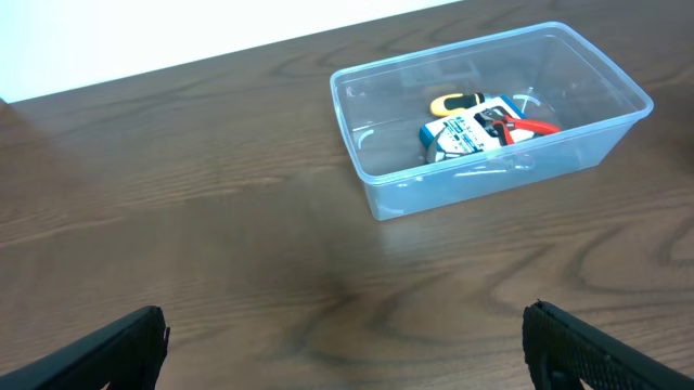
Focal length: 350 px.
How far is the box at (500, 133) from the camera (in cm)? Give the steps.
Physical span ≈ 19.7 cm
Opposite edges: (476, 38), (514, 186)
Apparent span = √((514 - 476)² + (186 - 38)²) = 153 px
Distance = focal length · physical span / apparent span = 350 · 19.7 / 153 = 45.1 cm
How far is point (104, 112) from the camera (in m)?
0.626
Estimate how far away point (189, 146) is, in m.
0.547
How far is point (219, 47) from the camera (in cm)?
66.9
